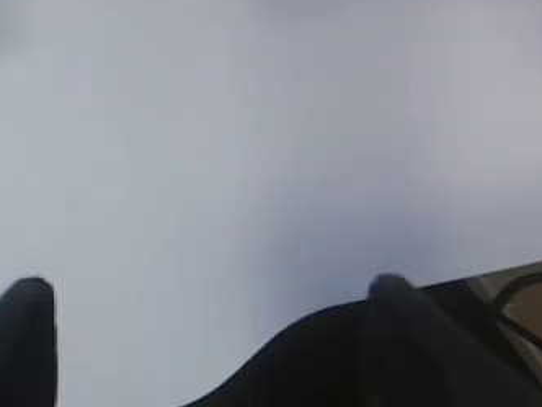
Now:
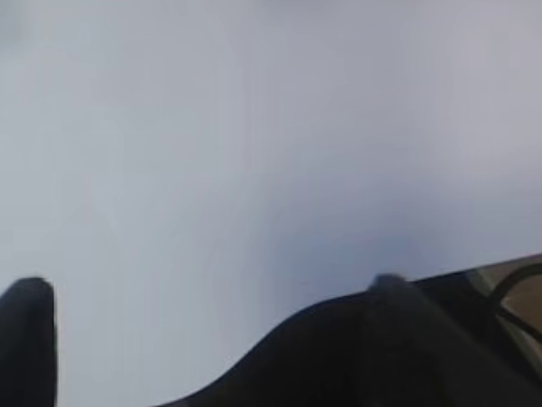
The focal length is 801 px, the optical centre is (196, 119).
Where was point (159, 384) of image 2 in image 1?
[159, 392]
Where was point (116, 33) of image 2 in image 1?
[117, 43]
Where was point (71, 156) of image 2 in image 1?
[72, 164]
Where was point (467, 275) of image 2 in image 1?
[468, 283]
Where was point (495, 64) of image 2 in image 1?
[492, 73]
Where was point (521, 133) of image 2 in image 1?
[519, 141]
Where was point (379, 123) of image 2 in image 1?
[378, 132]
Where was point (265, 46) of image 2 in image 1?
[264, 56]
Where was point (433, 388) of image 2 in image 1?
on the gripper
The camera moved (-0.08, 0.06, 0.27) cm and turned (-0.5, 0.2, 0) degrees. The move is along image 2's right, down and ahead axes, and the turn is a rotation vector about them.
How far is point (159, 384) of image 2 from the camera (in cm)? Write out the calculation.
In image 1: (159, 392)
Lens distortion: small
Without the rotation = (159, 392) rotated by (0.5, -0.2, 0) degrees = (156, 384)
Disparity in x = 156 - 159 = -3 px, too small to triangulate
Depth ≈ 27.4 cm
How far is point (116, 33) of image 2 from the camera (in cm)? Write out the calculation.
In image 1: (117, 43)
Lens distortion: small
Without the rotation = (117, 43) rotated by (0.5, -0.2, 0) degrees = (114, 36)
Disparity in y = 36 - 33 = 3 px, too small to triangulate
Depth ≈ 24.7 cm
